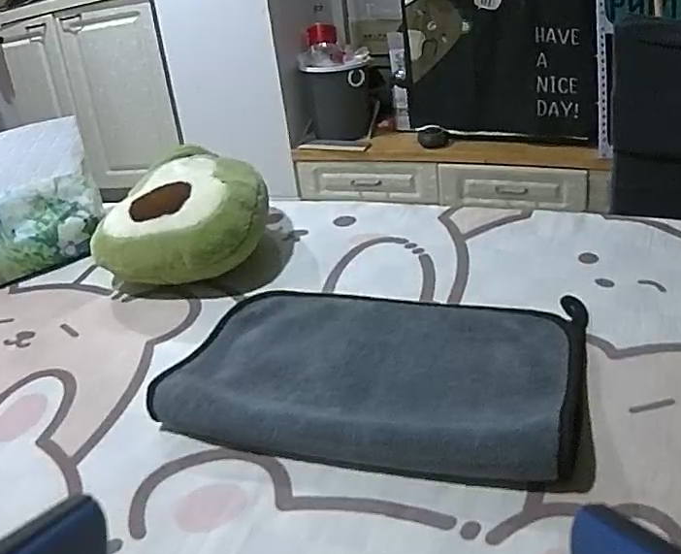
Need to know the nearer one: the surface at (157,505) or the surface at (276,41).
surface at (157,505)

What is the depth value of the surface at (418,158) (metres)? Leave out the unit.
2.36

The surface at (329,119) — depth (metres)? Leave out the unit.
2.49

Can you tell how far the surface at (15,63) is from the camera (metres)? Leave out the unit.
2.71

